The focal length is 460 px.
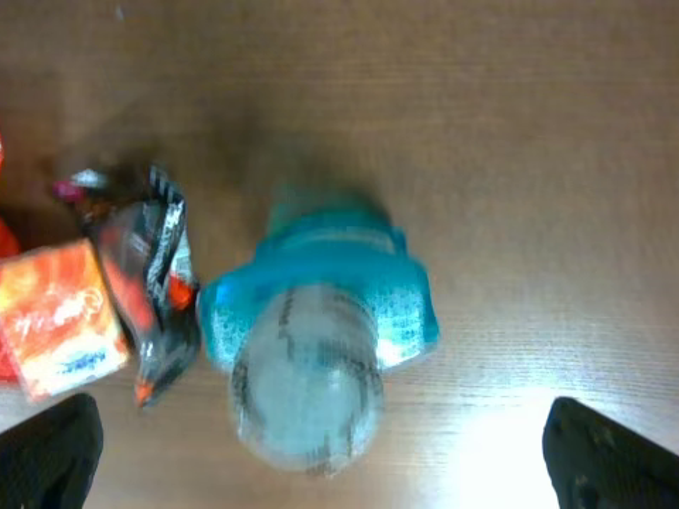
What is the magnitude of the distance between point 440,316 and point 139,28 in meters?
0.231

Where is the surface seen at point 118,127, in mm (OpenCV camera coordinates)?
(-124, -71, 251)

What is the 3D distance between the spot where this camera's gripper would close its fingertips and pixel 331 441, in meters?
0.006

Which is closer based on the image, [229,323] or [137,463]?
[229,323]

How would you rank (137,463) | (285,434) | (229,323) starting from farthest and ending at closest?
(137,463)
(229,323)
(285,434)

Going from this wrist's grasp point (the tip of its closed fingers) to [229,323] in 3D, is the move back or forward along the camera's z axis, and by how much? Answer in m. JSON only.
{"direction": "forward", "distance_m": 0.039}

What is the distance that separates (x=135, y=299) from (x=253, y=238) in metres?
0.072

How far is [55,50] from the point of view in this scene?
243mm

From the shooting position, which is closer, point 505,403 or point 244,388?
point 244,388

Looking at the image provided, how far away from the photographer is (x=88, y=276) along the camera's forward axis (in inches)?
9.46

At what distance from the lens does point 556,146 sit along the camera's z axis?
0.819 ft

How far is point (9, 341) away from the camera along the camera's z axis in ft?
0.752

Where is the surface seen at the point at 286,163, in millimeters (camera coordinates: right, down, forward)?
(-30, -51, 254)

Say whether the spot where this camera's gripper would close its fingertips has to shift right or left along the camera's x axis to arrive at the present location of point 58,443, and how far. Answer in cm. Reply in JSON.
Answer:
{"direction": "left", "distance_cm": 4.5}

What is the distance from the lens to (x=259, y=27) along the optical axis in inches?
9.44

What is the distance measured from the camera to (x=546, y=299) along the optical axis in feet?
0.875

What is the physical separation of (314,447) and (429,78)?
8.24 inches

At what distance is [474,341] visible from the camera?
27.2cm

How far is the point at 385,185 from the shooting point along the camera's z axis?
25.5 cm

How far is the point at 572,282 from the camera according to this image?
26.4 centimetres

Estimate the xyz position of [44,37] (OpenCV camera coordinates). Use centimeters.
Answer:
(-16.2, -11.9, 24.2)

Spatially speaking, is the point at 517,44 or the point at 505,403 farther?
the point at 505,403

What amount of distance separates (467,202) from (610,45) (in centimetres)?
10.6

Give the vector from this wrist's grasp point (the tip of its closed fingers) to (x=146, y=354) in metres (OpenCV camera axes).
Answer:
(-0.095, 0.017, 0.137)

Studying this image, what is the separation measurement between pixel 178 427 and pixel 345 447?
23.4cm

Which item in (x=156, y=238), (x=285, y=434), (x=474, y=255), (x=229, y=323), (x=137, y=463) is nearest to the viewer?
(x=285, y=434)

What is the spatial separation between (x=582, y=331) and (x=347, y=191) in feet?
0.519
